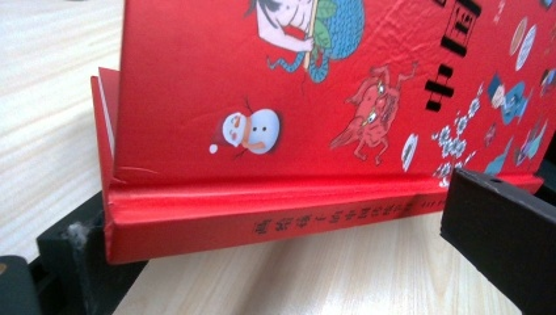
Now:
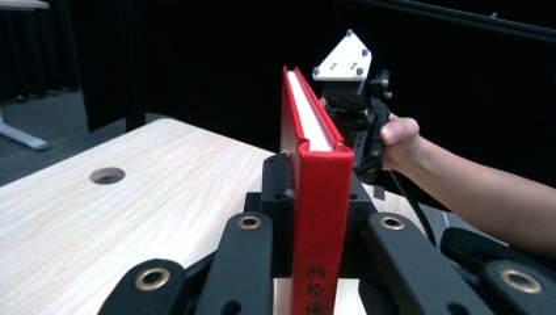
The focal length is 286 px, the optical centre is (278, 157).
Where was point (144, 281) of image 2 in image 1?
on the gripper
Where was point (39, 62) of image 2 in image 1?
out of view
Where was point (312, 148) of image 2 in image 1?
moved
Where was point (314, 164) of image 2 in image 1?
moved
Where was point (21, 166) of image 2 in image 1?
out of view
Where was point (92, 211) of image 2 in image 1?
[34, 26]
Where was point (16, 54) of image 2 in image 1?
out of view
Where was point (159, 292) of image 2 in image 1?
on the gripper
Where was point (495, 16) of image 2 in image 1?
out of view
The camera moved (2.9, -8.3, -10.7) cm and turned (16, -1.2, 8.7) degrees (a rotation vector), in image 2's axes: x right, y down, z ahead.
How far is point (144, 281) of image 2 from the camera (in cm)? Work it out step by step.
In image 1: it moves with the camera, so can't triangulate
Estimated depth ≈ 5.6 cm
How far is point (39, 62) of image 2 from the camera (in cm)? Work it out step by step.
In image 1: out of view, so can't triangulate
Estimated depth ≈ 207.3 cm
